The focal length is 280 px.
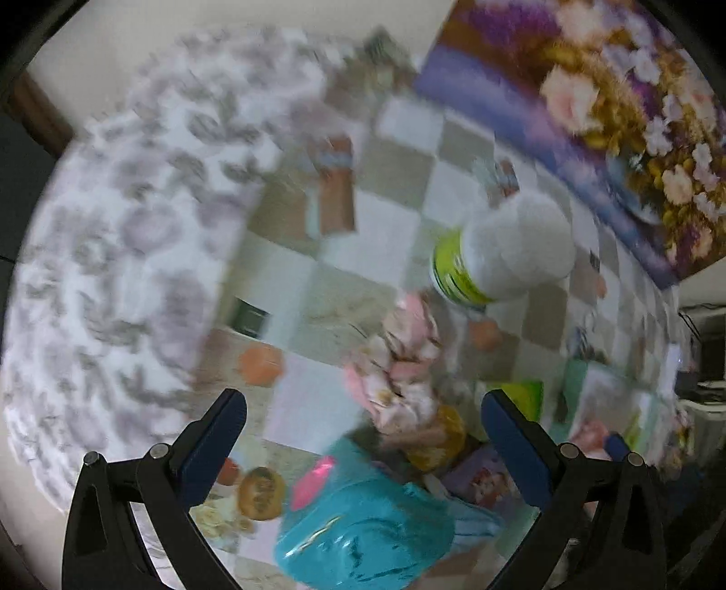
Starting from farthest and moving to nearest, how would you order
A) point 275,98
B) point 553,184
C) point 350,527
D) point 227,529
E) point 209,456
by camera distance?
point 553,184, point 275,98, point 227,529, point 350,527, point 209,456

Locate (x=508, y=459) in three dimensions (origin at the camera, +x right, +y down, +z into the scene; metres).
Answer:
(0.052, 0.052, 0.078)

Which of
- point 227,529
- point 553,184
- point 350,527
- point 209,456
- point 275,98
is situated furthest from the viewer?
point 553,184

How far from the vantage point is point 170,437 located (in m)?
0.16

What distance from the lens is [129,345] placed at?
159 mm

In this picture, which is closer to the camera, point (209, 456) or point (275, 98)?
point (209, 456)

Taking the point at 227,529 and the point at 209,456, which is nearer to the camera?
the point at 209,456

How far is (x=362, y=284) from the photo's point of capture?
0.20 meters

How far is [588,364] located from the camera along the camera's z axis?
0.679 ft

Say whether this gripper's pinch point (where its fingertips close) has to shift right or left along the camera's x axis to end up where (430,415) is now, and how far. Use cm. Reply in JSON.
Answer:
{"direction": "right", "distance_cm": 4.4}

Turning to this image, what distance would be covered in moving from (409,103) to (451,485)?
1.152 feet

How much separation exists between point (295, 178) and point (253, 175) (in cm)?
3.8

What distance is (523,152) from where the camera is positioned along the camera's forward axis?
0.797 ft

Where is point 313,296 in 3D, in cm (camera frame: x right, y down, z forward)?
(-3.3, -1.0, 18.9)

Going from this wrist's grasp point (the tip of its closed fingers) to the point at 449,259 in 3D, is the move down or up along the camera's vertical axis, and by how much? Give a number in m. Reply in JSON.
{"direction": "up", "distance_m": 0.068}

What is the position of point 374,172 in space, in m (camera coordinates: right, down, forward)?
(0.010, -0.113, 0.205)

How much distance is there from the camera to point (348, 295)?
0.634ft

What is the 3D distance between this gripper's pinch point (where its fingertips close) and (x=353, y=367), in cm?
4.8

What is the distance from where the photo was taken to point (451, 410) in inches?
7.28

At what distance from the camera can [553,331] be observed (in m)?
0.23

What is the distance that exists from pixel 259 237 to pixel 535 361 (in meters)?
0.25

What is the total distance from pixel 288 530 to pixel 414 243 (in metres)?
0.20

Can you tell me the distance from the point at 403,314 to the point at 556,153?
0.27 meters

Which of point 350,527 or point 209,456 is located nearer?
point 209,456

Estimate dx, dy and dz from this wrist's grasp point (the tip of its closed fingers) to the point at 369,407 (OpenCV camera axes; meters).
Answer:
(0.005, 0.028, 0.043)

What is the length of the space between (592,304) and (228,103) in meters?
0.44

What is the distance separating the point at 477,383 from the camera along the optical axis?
0.21m
